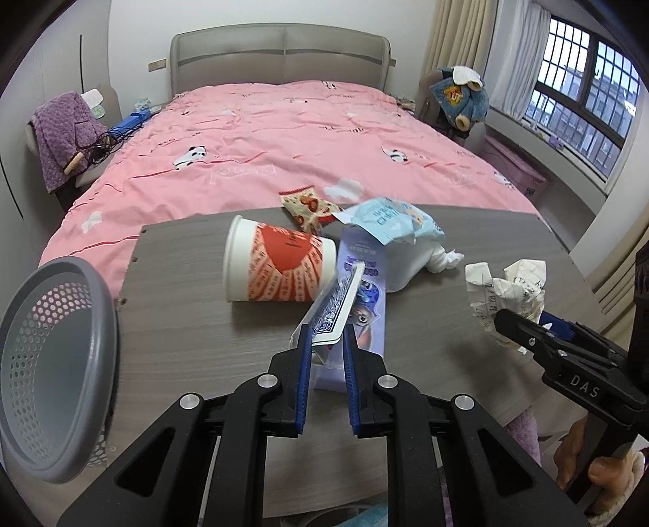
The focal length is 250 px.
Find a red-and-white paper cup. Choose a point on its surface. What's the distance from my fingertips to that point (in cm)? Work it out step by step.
Where the fingertips would meet: at (325, 341), depth ≈ 13.1 cm
Red-and-white paper cup: at (269, 262), depth ≈ 17.2 cm
Forward = object depth - fingertip depth = 17.2 - 13.1 = 4.1 cm
Right of the fingertips ≈ -4.0 cm
Down from the fingertips ≈ -4.5 cm
Total distance = √(forward² + right² + down²) = √(4.1² + (-4.0)² + (-4.5)²) = 7.3 cm
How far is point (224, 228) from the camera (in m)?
0.267
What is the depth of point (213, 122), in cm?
74.1
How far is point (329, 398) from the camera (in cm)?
17.0
